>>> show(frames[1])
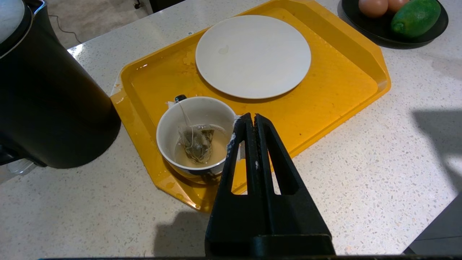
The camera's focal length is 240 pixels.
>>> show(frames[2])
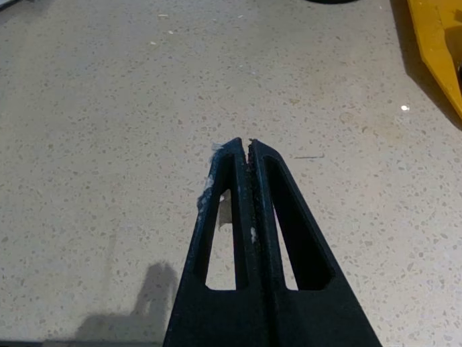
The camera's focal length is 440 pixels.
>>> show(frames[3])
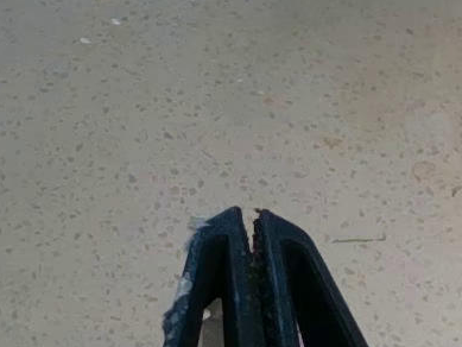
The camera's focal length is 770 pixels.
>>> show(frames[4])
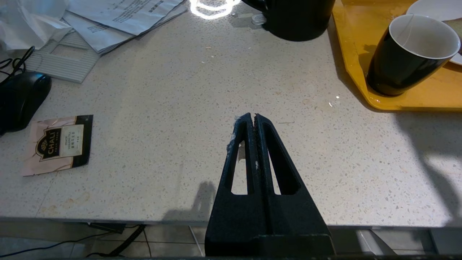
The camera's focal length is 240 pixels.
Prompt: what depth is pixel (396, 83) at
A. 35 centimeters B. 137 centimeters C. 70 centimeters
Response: A.

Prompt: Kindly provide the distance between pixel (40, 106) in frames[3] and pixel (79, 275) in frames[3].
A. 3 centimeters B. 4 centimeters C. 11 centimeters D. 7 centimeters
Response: C.

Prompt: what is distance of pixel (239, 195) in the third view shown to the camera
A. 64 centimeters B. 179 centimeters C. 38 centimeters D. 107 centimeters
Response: C.

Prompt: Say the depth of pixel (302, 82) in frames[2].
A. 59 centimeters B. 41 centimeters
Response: B.

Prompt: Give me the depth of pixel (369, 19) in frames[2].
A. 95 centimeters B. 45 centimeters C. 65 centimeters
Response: B.

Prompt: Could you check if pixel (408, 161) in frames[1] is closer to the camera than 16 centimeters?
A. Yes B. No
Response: B.

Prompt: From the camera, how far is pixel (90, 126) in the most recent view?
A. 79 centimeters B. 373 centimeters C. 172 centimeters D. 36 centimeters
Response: D.

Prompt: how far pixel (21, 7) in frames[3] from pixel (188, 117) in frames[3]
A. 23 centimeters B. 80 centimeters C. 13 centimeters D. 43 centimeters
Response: C.

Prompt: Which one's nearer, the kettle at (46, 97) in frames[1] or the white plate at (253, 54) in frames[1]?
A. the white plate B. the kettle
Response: B.

